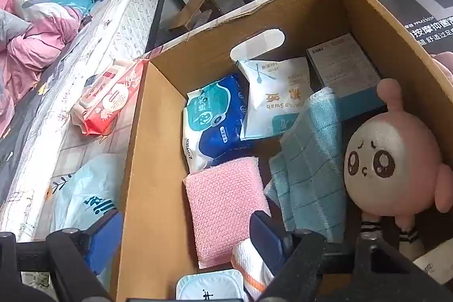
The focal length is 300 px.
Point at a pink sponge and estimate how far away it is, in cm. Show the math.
Pixel: (226, 193)
Edge pixels: (192, 219), (267, 204)
Size in the image = sqrt((267 - 192)**2 + (219 - 204)**2) = 76 px
Physical size ~ 8.1 cm
Depth = focal length * physical size / size in the image = 300 * 8.1 / 76 = 32.0 cm
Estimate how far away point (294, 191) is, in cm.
28.2
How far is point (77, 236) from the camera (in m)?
0.10
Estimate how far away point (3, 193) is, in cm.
66.5
